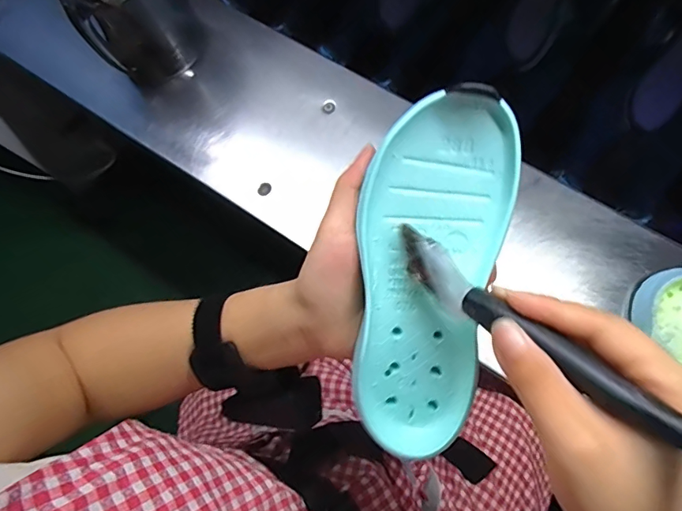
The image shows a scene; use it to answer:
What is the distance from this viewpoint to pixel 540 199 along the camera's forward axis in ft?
1.839

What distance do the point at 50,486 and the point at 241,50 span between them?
60.7cm

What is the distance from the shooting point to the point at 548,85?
654 mm

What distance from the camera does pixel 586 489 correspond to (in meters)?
0.170

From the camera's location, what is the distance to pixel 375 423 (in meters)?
0.264

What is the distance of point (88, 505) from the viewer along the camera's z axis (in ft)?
0.685

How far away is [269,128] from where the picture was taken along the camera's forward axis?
64.4 cm

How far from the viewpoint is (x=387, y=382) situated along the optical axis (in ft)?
0.894

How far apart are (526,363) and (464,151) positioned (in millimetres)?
117

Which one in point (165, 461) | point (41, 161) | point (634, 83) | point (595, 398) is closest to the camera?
point (595, 398)

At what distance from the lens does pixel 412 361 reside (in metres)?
0.271

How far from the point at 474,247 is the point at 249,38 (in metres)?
0.561

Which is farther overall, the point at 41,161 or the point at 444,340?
the point at 41,161

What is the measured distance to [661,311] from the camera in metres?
0.487

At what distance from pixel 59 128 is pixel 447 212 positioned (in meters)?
1.217

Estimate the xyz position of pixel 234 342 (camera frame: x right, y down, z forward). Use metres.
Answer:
(-0.064, 0.053, 0.298)

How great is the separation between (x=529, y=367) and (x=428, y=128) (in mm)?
129

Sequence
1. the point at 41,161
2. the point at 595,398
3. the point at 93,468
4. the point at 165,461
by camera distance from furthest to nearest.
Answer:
1. the point at 41,161
2. the point at 165,461
3. the point at 93,468
4. the point at 595,398

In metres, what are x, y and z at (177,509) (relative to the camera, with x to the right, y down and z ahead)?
(-0.079, 0.124, 0.241)

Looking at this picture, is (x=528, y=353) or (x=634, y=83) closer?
(x=528, y=353)

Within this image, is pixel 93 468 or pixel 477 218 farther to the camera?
pixel 477 218

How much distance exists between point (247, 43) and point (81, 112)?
2.111 feet

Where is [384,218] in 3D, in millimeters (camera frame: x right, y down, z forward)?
(24, -20, 263)
